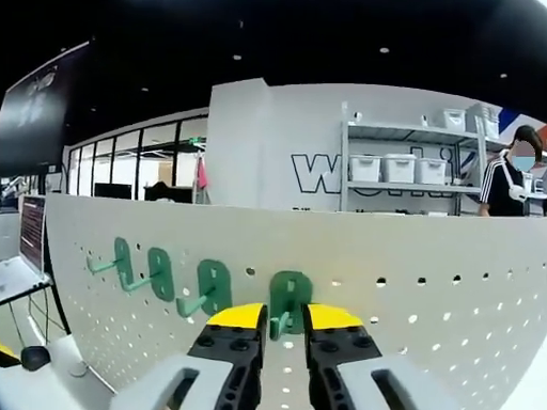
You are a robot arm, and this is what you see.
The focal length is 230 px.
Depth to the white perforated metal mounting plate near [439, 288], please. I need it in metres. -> 0.102 metres from the camera.
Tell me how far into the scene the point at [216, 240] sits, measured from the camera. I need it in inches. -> Close to 5.5 inches.
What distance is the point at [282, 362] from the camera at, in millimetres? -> Depth: 132 millimetres.
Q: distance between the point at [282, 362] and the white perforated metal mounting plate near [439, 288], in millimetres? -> 115 millimetres
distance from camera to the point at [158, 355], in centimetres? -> Around 16.9 centimetres.
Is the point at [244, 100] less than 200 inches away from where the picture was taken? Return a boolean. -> true
